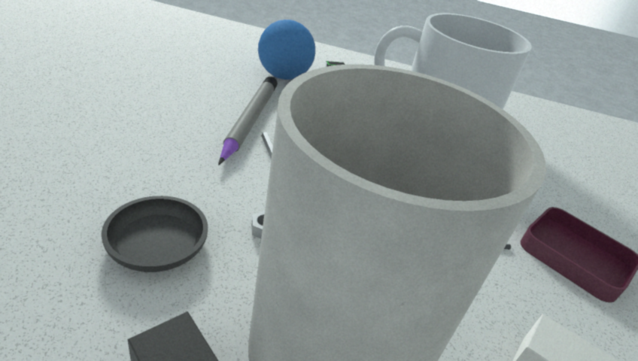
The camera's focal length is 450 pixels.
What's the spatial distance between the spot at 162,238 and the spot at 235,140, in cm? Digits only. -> 10.2
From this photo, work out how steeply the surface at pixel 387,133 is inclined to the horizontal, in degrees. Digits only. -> 90
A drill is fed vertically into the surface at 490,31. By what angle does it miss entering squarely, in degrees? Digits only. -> 90
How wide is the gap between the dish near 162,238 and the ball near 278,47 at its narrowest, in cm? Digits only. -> 19.7
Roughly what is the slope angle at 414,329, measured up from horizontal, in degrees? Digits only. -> 90
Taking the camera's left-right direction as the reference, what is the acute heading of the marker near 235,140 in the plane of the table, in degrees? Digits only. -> 80
